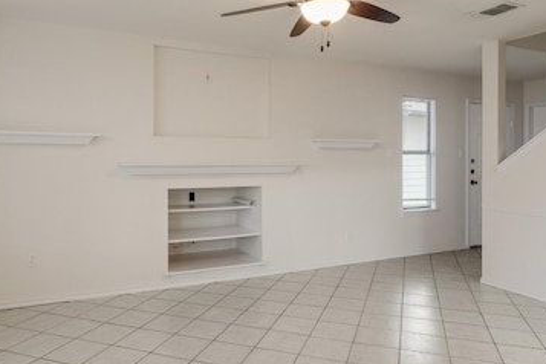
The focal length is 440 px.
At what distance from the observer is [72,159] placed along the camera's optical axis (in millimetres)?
3994

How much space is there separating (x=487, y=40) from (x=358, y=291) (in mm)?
2831

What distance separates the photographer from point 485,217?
4.79 meters

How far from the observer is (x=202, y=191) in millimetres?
5167

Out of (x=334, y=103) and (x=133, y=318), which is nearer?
(x=133, y=318)

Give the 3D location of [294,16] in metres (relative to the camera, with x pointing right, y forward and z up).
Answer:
(0.17, 3.65, 1.39)

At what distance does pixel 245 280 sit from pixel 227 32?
2575 mm

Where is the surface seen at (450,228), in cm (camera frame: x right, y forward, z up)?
(251, 638, -65)

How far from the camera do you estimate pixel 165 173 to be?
4.37 meters

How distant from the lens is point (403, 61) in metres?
5.47

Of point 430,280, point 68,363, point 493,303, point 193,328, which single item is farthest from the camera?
point 430,280

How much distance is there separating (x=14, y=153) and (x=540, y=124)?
23.4 feet

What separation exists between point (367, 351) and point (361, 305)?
3.20 feet

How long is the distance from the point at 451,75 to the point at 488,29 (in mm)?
2243

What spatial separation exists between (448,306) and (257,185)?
2.24 metres

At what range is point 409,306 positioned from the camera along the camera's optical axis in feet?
13.3

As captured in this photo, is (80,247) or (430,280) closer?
(80,247)

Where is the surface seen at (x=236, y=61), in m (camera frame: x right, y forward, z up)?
(-0.41, 4.82, 1.33)

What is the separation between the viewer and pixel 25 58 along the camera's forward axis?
3764 mm

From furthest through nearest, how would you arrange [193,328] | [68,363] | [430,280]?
[430,280], [193,328], [68,363]

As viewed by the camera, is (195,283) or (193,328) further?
(195,283)

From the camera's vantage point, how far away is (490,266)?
4.75 meters

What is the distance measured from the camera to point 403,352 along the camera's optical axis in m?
3.10
